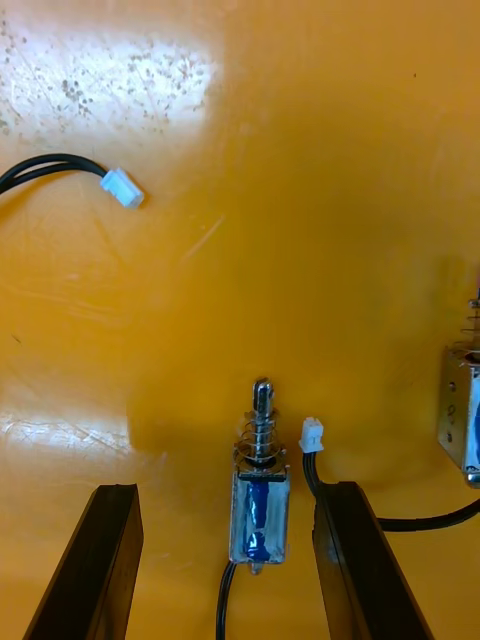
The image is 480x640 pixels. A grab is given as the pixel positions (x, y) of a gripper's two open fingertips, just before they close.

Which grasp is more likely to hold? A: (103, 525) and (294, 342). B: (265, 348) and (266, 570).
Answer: B

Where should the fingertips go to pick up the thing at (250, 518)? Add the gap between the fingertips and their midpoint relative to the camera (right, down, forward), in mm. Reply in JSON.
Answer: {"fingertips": [[193, 464], [324, 466]], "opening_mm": 38, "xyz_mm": [8, 45, 114]}

